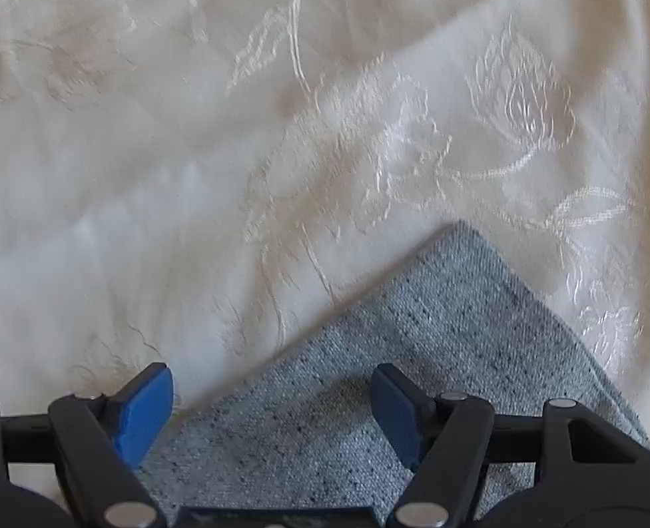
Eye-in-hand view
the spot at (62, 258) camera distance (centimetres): 16.6
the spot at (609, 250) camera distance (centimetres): 18.2
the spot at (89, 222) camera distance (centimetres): 17.1
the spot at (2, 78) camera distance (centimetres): 19.2
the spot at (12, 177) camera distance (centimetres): 17.6
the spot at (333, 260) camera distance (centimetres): 17.4
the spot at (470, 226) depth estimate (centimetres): 18.1
